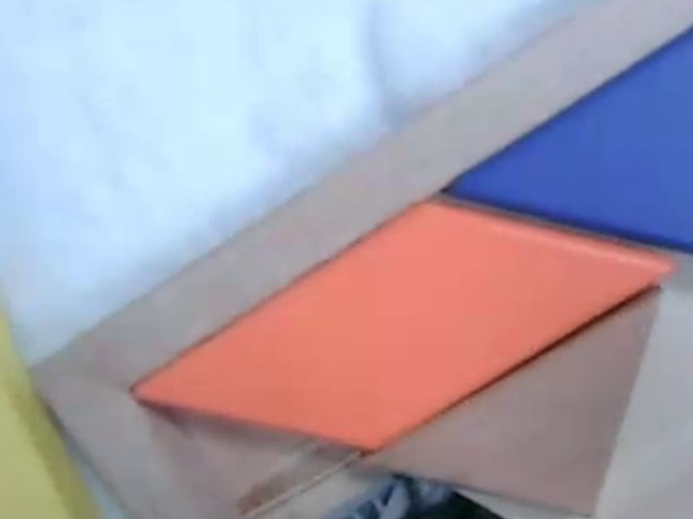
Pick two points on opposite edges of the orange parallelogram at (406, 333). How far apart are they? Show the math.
Physical span: about 2.5 cm
Endpoints: (353, 245), (450, 407)
Span in the image = sqrt((450 - 353)^2 + (407 - 245)^2) = 189 px
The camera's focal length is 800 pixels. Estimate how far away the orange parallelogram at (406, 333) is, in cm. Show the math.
Distance = focal length * physical span / span in the image = 800 * 2.5 / 189 = 10.6 cm
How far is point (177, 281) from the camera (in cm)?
10.5
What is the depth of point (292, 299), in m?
0.104
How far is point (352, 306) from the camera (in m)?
0.105
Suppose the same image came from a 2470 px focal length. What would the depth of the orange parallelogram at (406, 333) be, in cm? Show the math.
Distance = focal length * physical span / span in the image = 2470 * 2.5 / 189 = 32.7 cm
